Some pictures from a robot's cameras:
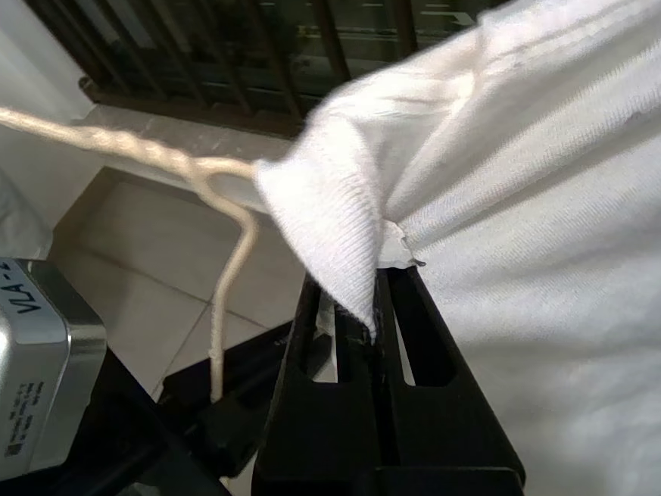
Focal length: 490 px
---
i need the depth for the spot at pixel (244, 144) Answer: ~1081 millimetres
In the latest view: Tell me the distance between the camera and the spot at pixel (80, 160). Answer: ~1470 millimetres
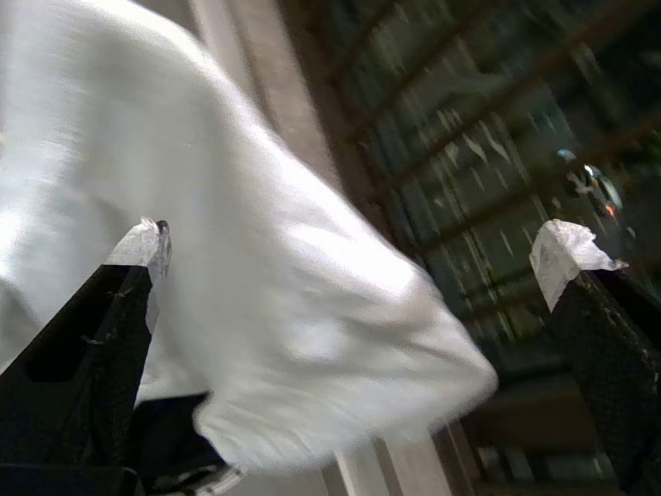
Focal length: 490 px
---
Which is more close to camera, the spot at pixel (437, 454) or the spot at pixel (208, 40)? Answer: the spot at pixel (437, 454)
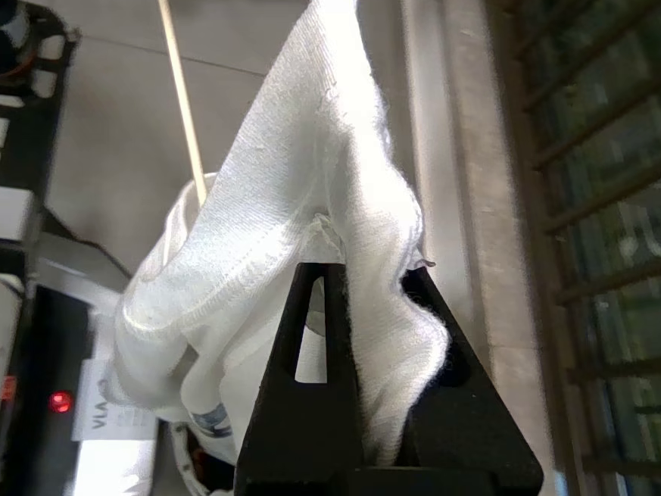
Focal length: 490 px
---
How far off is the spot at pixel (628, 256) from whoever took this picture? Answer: ~741 millimetres
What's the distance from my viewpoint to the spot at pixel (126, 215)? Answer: ~974 millimetres
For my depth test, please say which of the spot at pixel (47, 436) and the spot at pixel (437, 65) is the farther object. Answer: the spot at pixel (437, 65)
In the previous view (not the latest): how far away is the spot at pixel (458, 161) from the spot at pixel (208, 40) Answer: ~747 millimetres
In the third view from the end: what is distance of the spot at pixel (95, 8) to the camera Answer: ~1047 millimetres
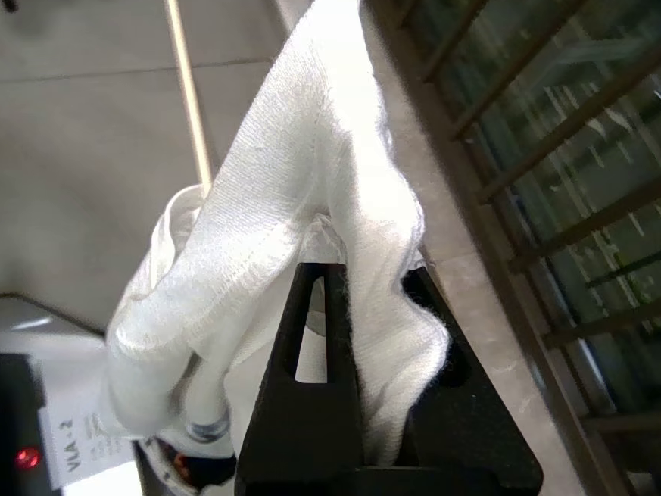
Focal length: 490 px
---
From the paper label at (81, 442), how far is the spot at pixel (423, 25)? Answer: ~882 millimetres
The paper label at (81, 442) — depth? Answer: ~593 millimetres
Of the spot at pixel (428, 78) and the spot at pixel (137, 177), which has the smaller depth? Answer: the spot at pixel (428, 78)
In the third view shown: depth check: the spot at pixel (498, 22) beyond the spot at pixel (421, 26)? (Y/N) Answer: N
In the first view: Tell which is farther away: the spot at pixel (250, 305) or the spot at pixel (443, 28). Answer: the spot at pixel (250, 305)
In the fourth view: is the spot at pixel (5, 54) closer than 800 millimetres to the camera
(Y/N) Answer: N
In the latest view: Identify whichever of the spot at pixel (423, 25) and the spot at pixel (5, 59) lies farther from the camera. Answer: the spot at pixel (5, 59)
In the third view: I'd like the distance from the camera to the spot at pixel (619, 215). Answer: ~766 millimetres
